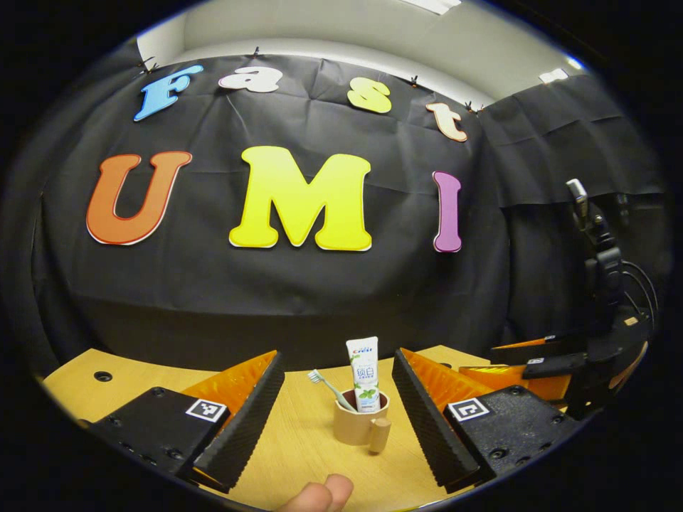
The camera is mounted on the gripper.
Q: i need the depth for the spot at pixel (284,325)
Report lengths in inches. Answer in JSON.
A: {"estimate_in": 18.8}
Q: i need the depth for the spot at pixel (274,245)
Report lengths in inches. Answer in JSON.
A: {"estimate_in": 19.2}
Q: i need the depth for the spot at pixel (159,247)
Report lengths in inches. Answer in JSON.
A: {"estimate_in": 15.0}
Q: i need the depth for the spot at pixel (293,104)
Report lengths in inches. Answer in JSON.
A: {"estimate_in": 21.7}
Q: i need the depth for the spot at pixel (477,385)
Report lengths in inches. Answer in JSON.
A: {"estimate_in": 3.3}
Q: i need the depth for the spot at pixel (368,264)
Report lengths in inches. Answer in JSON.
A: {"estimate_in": 22.4}
